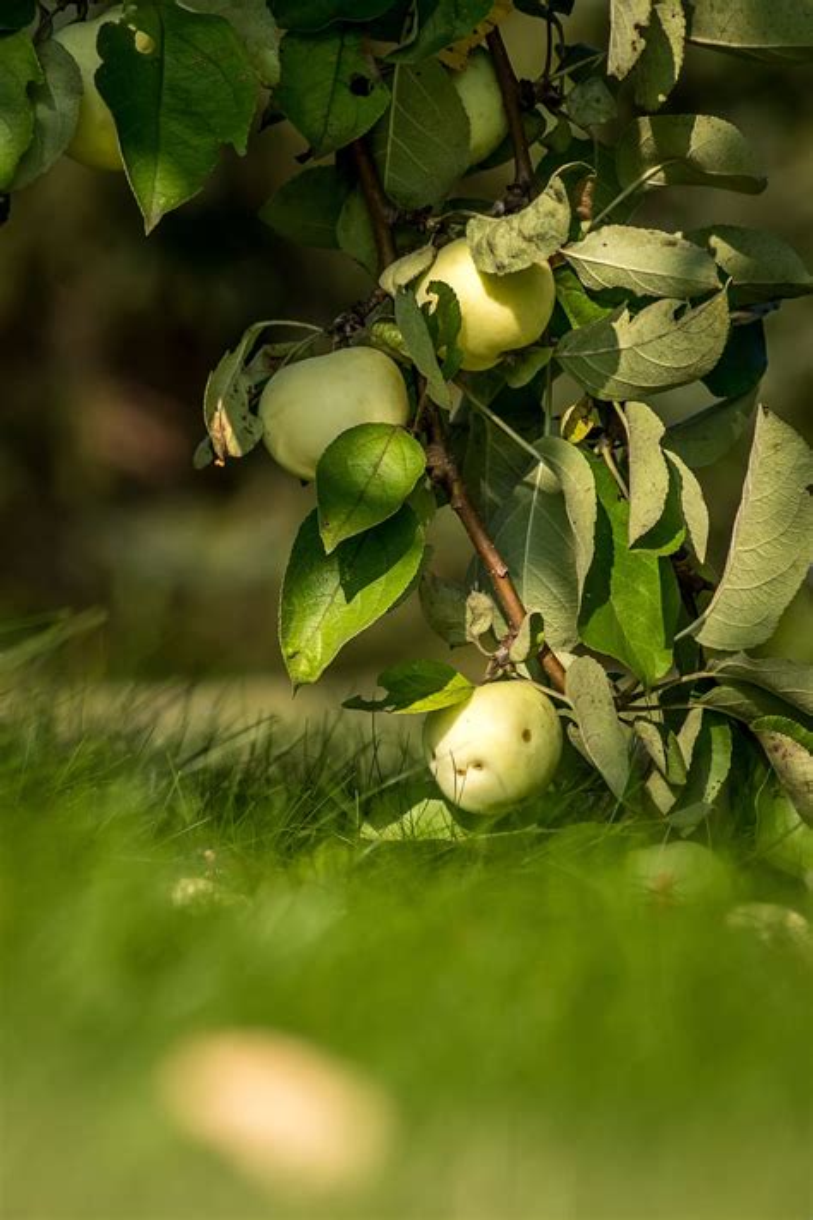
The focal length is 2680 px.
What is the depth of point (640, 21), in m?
1.09
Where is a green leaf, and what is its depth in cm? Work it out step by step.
Pixel: (628, 592)
Edge pixels: (599, 462), (647, 685)
Size in pixels = sqrt((647 - 599)^2 + (685 - 462)^2) = 228 px
Physical size ≈ 9.6 cm
Depth = focal length * physical size / size in pixels = 2680 * 9.6 / 228 = 112.8 cm
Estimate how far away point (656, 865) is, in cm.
109.0
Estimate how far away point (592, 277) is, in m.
1.12
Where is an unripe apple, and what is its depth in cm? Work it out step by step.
Pixel: (91, 103)
Edge pixels: (84, 21), (98, 169)
Size in pixels = sqrt((98 - 84)^2 + (169 - 21)^2) = 149 px
Physical size ≈ 6.2 cm
Depth = focal length * physical size / size in pixels = 2680 * 6.2 / 149 = 111.5 cm
